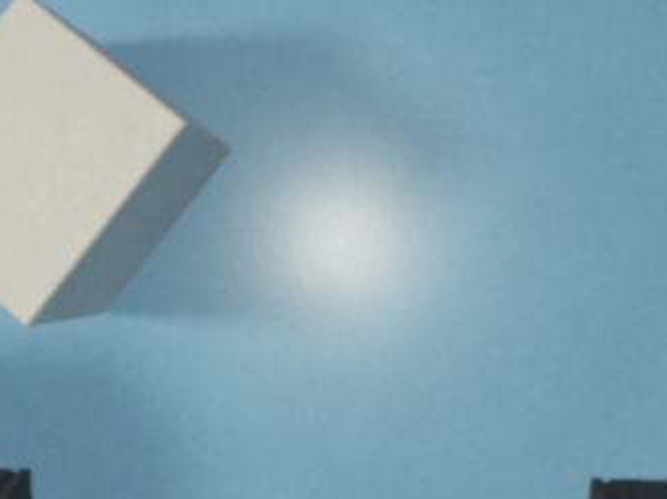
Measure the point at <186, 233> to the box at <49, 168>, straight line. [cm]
6.2 centimeters

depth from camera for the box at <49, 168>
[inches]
8.8 inches

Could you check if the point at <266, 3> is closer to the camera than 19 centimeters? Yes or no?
No

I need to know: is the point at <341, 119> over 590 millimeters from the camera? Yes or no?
No

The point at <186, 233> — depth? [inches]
10.9 inches

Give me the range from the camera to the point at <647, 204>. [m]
0.261 meters

